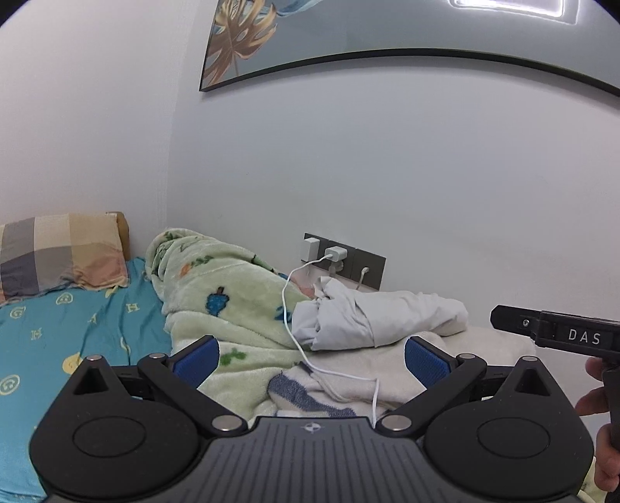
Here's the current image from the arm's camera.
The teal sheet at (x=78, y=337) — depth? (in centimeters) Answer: approx. 58.8 cm
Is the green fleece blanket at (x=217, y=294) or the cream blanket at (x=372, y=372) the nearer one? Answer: the cream blanket
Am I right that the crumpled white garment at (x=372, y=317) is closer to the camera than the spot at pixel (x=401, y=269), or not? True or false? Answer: true
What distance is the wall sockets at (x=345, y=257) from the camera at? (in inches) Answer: approx. 28.7 in
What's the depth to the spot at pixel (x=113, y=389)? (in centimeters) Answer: approx. 6.3 cm
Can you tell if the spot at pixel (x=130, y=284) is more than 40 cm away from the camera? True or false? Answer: true
